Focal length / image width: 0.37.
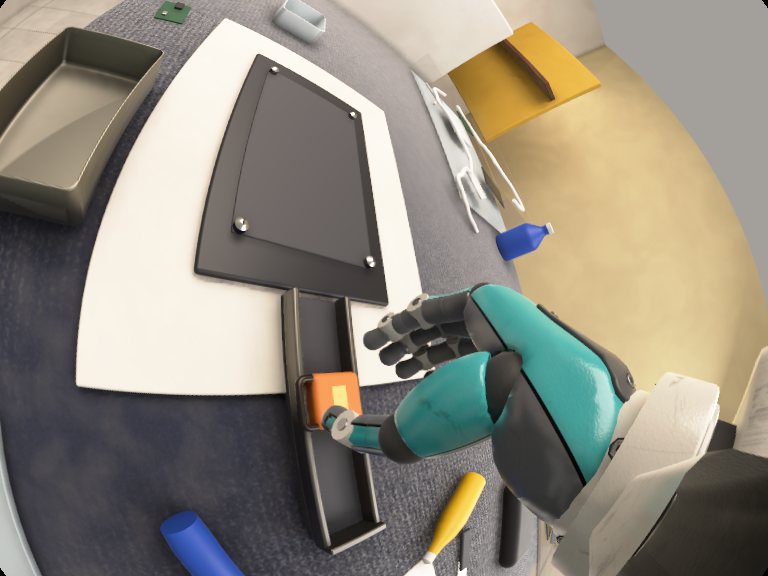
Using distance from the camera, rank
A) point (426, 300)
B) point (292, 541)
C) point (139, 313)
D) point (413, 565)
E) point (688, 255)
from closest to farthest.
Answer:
point (426, 300)
point (139, 313)
point (292, 541)
point (413, 565)
point (688, 255)

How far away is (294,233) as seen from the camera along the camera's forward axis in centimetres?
30.8

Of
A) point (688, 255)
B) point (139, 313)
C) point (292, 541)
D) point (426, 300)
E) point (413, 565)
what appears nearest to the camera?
point (426, 300)

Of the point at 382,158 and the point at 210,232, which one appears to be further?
the point at 382,158

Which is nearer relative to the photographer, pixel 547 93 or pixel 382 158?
pixel 382 158

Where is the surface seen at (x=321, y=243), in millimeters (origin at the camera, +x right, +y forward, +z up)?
(-75, 335, 53)

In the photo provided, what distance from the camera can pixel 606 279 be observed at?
1.53 meters

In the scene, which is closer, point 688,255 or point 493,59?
point 688,255

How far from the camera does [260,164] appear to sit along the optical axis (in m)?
0.30

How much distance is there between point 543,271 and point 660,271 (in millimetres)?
891

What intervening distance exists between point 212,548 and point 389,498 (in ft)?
0.78

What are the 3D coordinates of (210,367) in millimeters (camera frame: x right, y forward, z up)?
(-148, 207, -68)

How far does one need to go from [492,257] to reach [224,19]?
994mm

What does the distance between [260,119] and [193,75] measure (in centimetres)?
13.1

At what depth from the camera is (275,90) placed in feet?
1.16

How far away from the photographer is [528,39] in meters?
1.29

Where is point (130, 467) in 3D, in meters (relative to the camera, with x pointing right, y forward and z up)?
(-0.197, 0.128, -0.140)

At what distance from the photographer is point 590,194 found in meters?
1.65

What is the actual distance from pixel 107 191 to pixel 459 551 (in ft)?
2.36

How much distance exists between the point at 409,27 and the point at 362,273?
136.5 cm

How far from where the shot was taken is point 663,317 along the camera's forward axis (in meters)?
1.21

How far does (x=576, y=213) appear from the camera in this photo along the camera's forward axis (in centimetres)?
171.9

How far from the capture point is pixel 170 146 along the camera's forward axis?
0.726 ft
